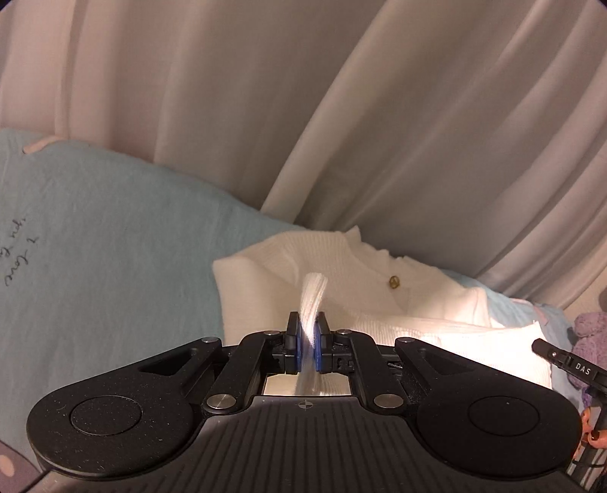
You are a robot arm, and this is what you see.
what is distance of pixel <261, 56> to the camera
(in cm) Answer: 25.8 cm
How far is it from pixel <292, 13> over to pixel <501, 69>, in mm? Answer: 280 mm
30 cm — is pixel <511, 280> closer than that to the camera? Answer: no
